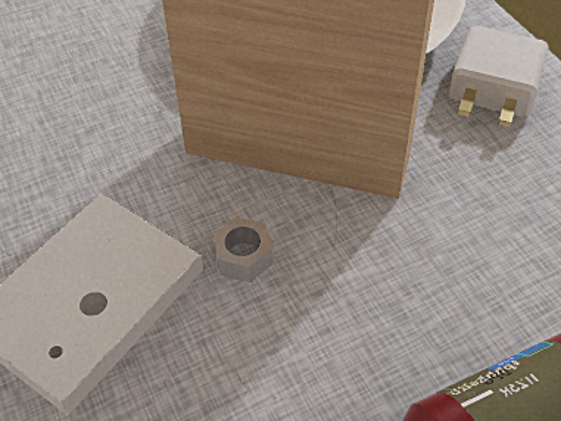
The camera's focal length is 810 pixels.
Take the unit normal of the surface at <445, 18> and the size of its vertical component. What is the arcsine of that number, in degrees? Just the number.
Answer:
58
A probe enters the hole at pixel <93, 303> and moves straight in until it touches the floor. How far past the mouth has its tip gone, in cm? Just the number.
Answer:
1
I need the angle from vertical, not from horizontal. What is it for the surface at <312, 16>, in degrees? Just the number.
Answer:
0
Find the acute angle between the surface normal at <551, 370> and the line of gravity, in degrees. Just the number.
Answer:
19
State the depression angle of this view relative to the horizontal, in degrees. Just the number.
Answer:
52
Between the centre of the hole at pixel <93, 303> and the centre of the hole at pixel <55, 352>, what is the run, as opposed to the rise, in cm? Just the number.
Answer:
3
